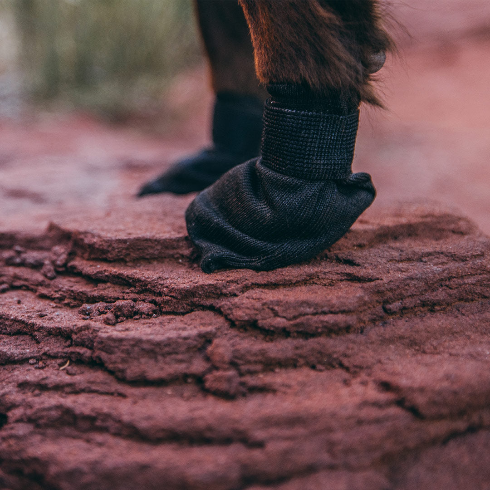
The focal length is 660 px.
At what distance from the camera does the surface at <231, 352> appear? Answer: The depth is 25.5 cm.
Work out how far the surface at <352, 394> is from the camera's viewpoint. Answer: Close to 24.4 cm.
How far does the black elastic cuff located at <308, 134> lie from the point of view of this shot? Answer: Depth: 27.5 cm.
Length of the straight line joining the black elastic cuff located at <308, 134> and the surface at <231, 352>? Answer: I get 9.5 cm.
